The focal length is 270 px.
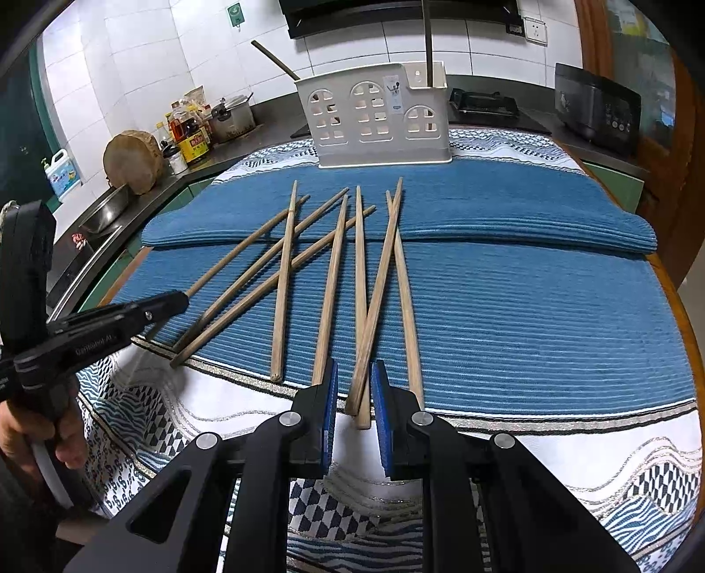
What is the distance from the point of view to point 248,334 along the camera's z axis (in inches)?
7.68

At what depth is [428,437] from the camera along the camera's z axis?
0.070 m

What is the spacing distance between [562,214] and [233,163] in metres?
0.854

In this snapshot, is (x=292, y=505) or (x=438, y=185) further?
(x=438, y=185)

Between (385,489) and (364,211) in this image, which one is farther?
(364,211)

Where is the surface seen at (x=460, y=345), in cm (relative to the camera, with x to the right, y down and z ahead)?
(6.6, 2.8, 15.5)

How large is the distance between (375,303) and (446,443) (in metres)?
0.120

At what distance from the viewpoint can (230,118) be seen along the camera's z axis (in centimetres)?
87.6

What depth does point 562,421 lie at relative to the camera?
10.6cm

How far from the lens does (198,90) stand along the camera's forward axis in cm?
89.7

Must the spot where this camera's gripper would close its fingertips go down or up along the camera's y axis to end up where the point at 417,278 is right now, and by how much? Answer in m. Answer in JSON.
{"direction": "up", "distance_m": 0.052}

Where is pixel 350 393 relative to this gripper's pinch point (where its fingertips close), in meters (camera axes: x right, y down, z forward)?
(-0.002, 0.016, 0.017)

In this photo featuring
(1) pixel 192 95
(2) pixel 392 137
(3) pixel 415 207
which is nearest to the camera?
(3) pixel 415 207

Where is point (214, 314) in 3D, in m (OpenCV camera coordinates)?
(-0.119, 0.013, 0.214)

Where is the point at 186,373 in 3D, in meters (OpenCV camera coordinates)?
(-0.131, 0.058, 0.180)

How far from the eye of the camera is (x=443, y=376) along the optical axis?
0.477 ft

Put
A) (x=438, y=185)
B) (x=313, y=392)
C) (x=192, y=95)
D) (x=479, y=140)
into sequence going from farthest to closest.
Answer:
(x=192, y=95)
(x=479, y=140)
(x=438, y=185)
(x=313, y=392)

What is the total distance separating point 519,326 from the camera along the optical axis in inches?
6.03

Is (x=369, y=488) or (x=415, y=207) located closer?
(x=369, y=488)

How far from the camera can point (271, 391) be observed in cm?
16.0

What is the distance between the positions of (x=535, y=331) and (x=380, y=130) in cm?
29.4

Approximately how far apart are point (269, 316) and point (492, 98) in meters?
0.914

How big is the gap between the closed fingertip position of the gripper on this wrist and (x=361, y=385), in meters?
0.023

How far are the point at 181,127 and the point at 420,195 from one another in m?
1.056

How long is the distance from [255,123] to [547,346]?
1.338 metres

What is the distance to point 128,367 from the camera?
0.640 ft

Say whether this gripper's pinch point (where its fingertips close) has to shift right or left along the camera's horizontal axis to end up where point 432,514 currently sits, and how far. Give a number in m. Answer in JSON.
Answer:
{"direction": "right", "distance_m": 0.017}
